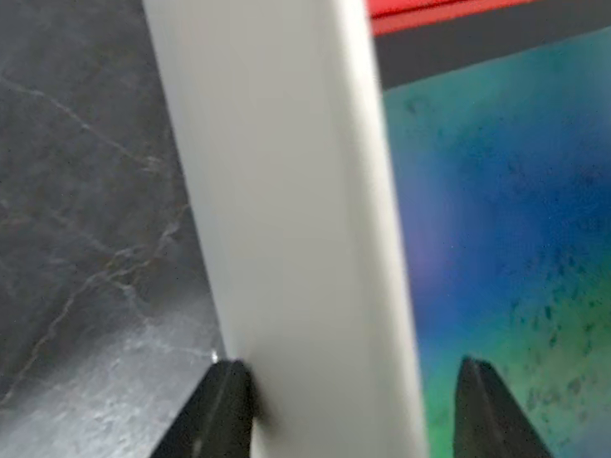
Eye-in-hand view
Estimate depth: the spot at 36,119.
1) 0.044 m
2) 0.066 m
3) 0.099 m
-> 3) 0.099 m
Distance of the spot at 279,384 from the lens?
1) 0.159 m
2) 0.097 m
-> 2) 0.097 m
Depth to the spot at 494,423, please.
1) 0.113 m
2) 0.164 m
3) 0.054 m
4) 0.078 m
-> 4) 0.078 m
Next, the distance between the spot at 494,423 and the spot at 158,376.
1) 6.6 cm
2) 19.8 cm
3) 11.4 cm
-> 1) 6.6 cm
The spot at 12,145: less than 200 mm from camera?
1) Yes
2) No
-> 1) Yes
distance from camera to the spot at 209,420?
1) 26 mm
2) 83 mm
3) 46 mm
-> 2) 83 mm
